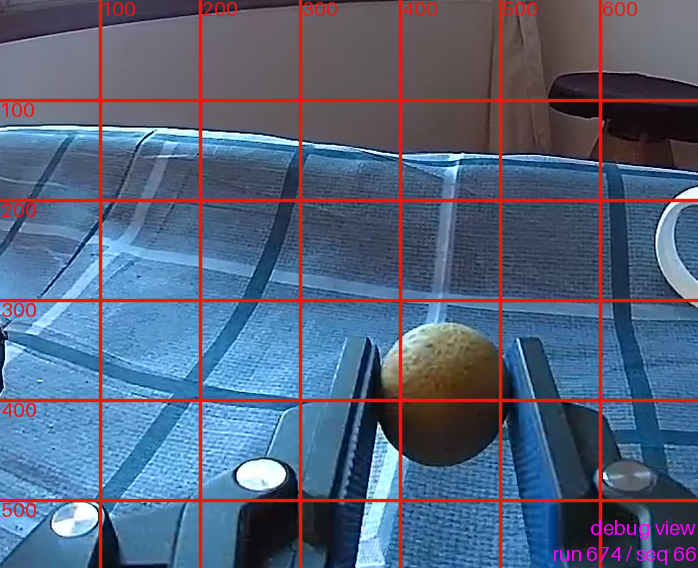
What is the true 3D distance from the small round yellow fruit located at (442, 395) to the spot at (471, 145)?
238.3 centimetres.
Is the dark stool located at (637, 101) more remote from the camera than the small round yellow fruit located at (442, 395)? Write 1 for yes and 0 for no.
1
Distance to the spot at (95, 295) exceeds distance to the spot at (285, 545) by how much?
26.9 centimetres.
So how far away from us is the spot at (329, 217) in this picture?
38.8 centimetres.
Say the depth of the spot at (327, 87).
177.2 centimetres.
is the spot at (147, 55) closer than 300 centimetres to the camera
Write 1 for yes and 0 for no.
1
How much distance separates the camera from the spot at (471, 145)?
237.4 centimetres.
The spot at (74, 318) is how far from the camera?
32.8 centimetres.
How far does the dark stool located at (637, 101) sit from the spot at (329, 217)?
165.7 centimetres.
